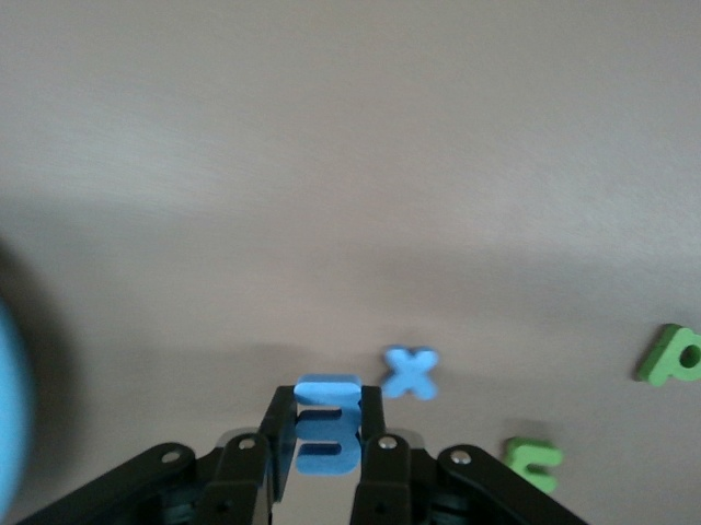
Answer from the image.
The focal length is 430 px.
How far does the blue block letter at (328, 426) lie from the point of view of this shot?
15 centimeters or so.

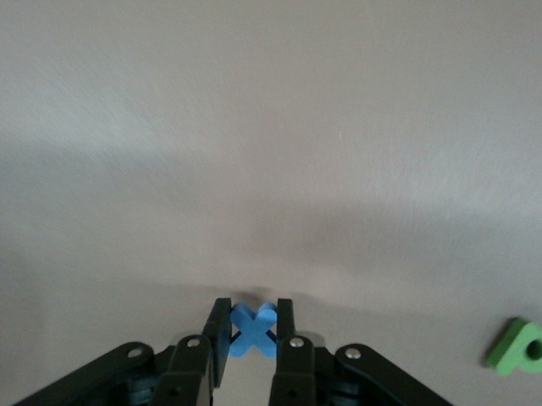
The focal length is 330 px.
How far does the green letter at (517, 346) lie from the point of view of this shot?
17 centimeters or so.

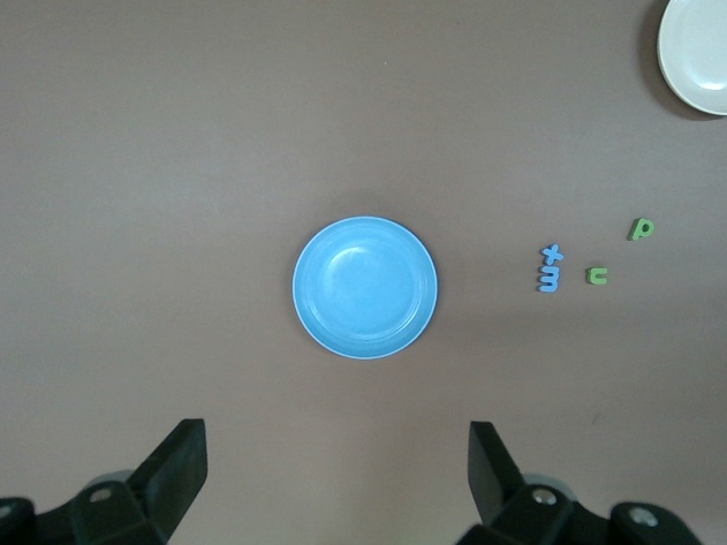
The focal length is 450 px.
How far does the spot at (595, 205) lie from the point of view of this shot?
63 centimeters or so.

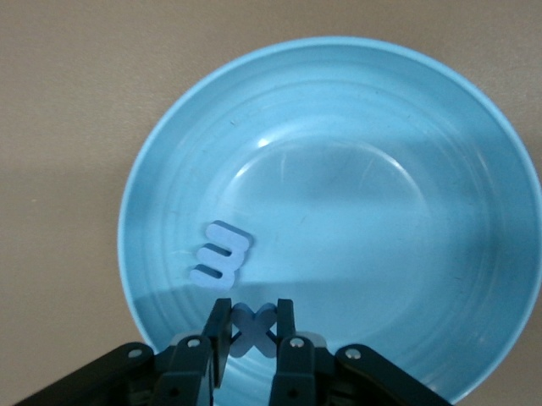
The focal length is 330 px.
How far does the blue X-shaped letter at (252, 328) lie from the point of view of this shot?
15 centimeters or so.

